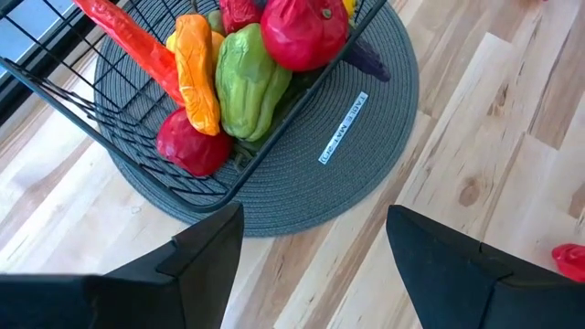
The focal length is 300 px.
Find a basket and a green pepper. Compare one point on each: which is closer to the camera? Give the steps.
Basket: pixel (121, 123), depth: about 32.5 cm
Green pepper: pixel (252, 80), depth: about 24.8 cm
Comparison: 24.8 < 32.5
Closer: green pepper
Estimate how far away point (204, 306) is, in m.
0.070
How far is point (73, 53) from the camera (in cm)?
34.6
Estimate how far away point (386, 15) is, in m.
0.367
